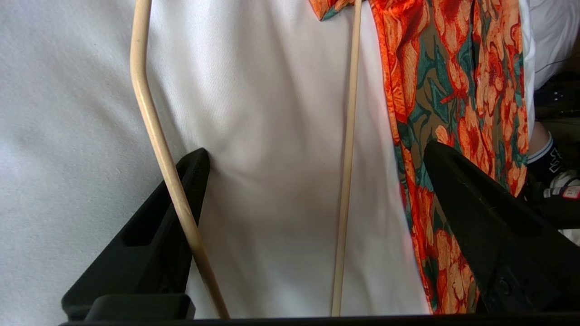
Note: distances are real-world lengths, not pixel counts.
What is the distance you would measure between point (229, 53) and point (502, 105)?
49.4 centimetres

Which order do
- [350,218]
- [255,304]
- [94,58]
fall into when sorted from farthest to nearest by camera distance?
[350,218] > [255,304] > [94,58]

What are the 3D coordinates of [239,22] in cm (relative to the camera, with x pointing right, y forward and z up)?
(-1.9, 11.1, 5.5)

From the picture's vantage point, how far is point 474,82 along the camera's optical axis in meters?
0.356

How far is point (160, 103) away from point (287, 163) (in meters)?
0.055

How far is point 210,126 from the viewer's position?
0.332 feet

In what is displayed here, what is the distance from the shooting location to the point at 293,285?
0.129 m

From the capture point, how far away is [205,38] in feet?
0.326

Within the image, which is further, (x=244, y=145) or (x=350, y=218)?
(x=350, y=218)

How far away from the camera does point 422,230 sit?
0.226m

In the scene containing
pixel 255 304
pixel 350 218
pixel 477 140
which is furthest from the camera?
pixel 477 140

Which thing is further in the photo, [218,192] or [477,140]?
[477,140]

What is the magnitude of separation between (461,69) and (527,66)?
0.440 m

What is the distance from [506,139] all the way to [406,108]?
38.7 cm

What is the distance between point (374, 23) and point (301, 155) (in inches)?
4.36

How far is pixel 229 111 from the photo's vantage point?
106 mm

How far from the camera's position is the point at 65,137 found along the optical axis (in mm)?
79

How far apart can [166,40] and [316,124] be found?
76mm

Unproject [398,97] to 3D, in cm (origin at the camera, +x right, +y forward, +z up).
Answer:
(7.2, 19.1, 4.6)

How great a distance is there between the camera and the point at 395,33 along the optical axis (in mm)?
183

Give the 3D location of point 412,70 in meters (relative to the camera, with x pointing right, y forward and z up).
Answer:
(0.094, 0.221, 0.074)

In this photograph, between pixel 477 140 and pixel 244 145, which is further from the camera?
pixel 477 140

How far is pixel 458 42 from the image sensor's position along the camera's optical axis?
32.2 cm
